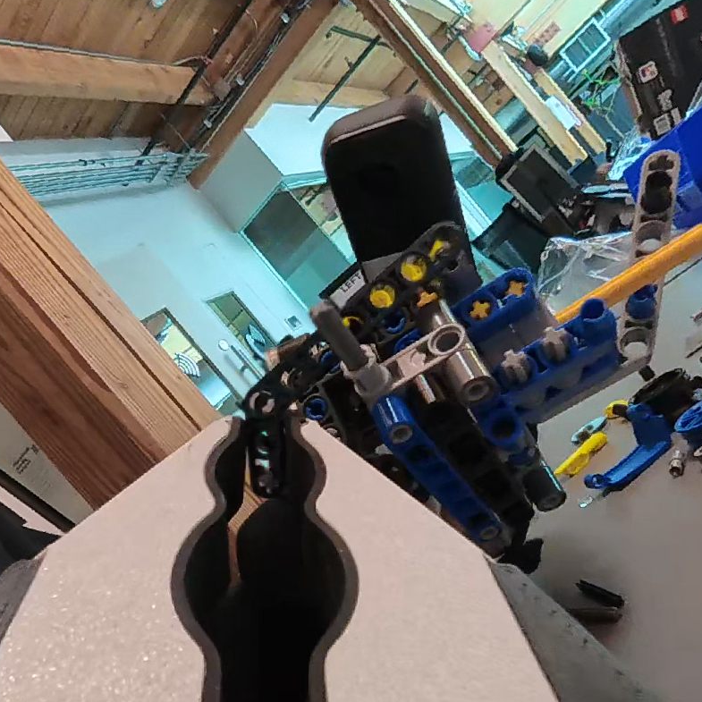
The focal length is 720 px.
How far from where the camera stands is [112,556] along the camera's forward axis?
0.288ft

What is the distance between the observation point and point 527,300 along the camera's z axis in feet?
0.505

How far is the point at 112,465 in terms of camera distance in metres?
0.951

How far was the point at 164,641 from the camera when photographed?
7.5 cm
